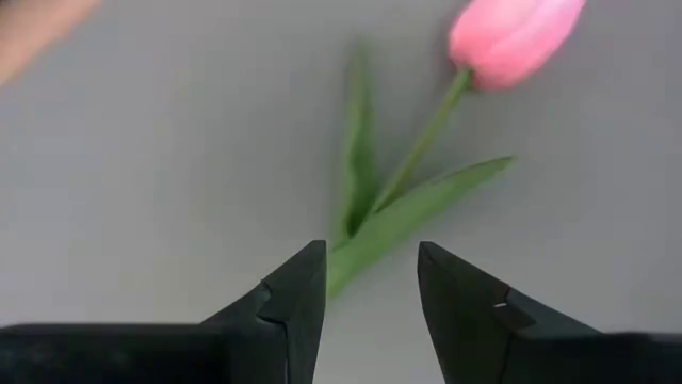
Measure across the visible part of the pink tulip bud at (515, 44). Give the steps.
Physical span ≈ 3.5 cm
Endpoints: (450, 44), (559, 44)
Span in pixels = 559 - 450 = 109 px
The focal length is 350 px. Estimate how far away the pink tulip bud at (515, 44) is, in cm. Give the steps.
Distance = focal length * physical span / span in pixels = 350 * 3.5 / 109 = 11.2 cm
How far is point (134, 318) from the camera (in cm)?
15.9
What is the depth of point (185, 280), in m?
0.153
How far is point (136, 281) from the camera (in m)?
0.152
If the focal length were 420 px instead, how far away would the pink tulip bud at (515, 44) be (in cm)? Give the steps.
Distance = focal length * physical span / span in pixels = 420 * 3.5 / 109 = 13.5 cm
